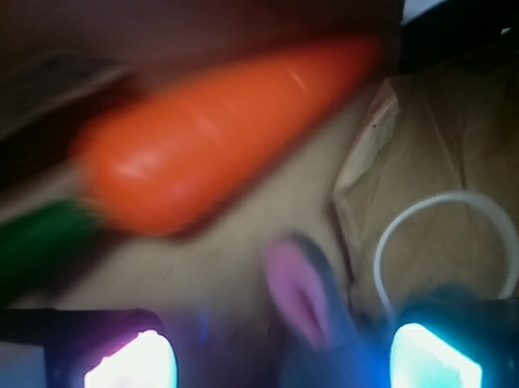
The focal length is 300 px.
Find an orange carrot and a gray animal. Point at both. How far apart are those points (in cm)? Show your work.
Orange carrot: at (214, 132), depth ≈ 7.6 cm
Gray animal: at (329, 381), depth ≈ 9.3 cm
Gap in the image plane ≈ 7.9 cm
Depth gap = 9.3 - 7.6 = 1.7 cm
Total distance = √(gap in the image plane² + depth gap²) = √(7.9² + 1.7²) = 8.1 cm
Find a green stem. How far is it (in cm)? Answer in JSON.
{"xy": [37, 243], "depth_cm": 7.5}
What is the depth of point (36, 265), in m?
0.08
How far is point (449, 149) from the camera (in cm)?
9.9
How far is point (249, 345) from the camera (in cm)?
8.9
